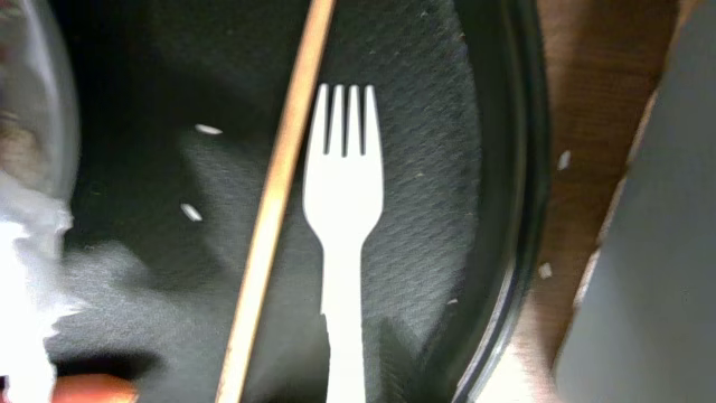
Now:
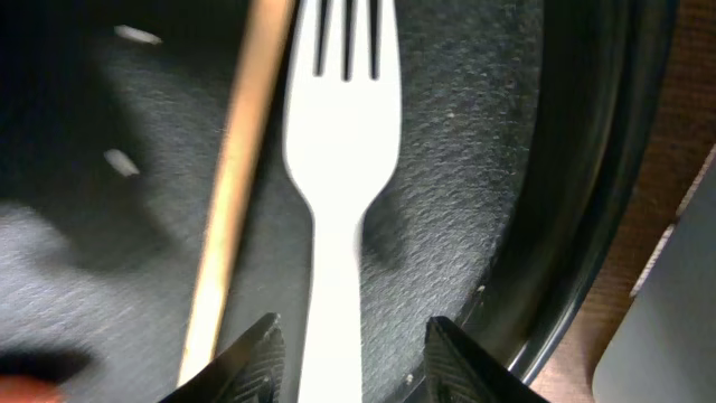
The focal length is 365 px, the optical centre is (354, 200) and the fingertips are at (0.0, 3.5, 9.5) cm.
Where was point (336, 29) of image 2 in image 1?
[338, 122]
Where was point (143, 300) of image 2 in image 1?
[199, 314]
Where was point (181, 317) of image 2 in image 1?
[226, 327]
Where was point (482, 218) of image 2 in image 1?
[449, 247]
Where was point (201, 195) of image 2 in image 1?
[244, 234]
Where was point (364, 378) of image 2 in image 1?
[366, 375]
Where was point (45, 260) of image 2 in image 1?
[130, 284]
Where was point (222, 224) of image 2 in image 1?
[258, 254]
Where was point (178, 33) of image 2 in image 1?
[234, 127]
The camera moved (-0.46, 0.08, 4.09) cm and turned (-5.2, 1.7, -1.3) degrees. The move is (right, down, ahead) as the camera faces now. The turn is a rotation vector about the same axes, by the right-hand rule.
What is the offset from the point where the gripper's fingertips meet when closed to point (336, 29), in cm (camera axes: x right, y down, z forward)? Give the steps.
In image 1: (338, 122)
Lens distortion: small
Without the rotation = (338, 122) rotated by (5.2, -1.7, 1.3) degrees = (329, 86)
Parallax in y = 86 − 29 = 57 px
Pixels from centre = 86 − 200 = -114 px
Depth = (focal length × move down − pixels from centre × move ahead) / parallax = (365 × 0.08 − (-114) × 4.09) / 57 = (29.2 − (-466.26)) / 57 = 495.46 / 57 = 8.7 cm
Right of the camera = (x − centre x) × depth / focal length = (336 − 354) × 8.7 / 365 = -0.4 cm
Down from the camera = (y − centre y) × depth / focal length = (29 − 200) × 8.7 / 365 = -4.1 cm
From the fingertips = (right, down, depth) − fingertips = (-0.4, -4.1, 8.7) − (0.0, 3.5, 9.5) = (-0.4, -7.6, -0.8) cm
Between the fingers? no
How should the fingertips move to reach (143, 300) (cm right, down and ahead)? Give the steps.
In image 1: (199, 314)
Lens distortion: small
Without the rotation = (199, 314) rotated by (5.2, -1.7, 1.3) degrees = (188, 276)
Parallax in x = 188 − 143 = 45 px
Pixels from centre = 188 − 354 = -166 px
Depth = (focal length × move right − pixels from centre × move ahead) / parallax = (365 × (-0.46) − (-166) × 4.09) / 45 = (-167.9 − (-678.94)) / 45 = 511.04 / 45 = 11.4 cm
Right of the camera = (x − centre x) × depth / focal length = (143 − 354) × 11.4 / 365 = -6.6 cm
Down from the camera = (y − centre y) × depth / focal length = (300 − 200) × 11.4 / 365 = 3.1 cm
From the fingertips = (right, down, depth) − fingertips = (-6.6, 3.1, 11.4) − (0.0, 3.5, 9.5) = (-6.6, -0.4, 1.9) cm
Between the fingers? no
